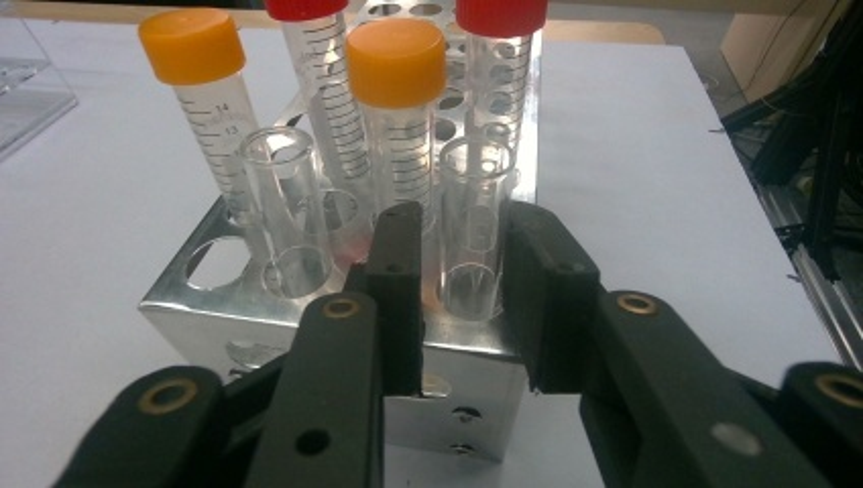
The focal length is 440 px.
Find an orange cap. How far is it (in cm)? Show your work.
Location: (190, 39)
Edges: (148, 58), (234, 32)
Span in pixels = sqrt((234 - 148)**2 + (58 - 32)**2) = 90 px
Actual span ~ 2.0 cm
Depth = focal length * actual span / span in pixels = 440 * 2.0 / 90 = 9.8 cm
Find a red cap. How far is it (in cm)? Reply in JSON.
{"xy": [481, 23], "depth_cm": 9.9}
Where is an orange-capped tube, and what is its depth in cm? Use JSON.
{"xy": [397, 45], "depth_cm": 8.8}
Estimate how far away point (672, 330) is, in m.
0.065
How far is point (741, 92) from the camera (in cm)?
162.8
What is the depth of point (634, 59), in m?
0.357
